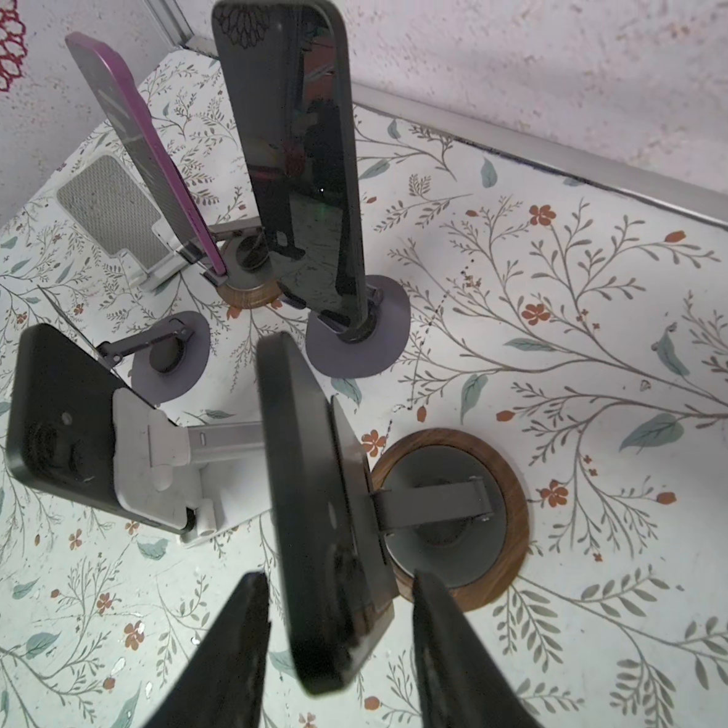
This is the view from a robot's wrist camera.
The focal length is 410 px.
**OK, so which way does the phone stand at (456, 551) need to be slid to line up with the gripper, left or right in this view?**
left

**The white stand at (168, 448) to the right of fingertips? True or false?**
false

